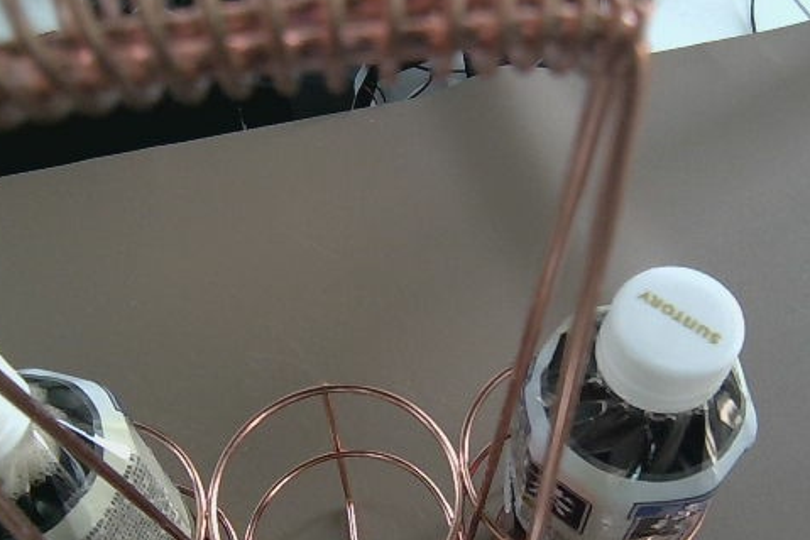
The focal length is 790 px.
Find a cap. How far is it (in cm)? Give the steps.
Position in the image: (672, 332)
Endpoints: (637, 404), (703, 273)
Size in the image = sqrt((703 - 637)^2 + (404 - 273)^2) = 147 px
Physical size: about 3.4 cm
Distance from the camera = focal length * physical size / size in the image = 790 * 3.4 / 147 = 18.3 cm
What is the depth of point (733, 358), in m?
0.176
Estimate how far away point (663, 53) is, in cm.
55.5
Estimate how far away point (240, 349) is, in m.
0.432
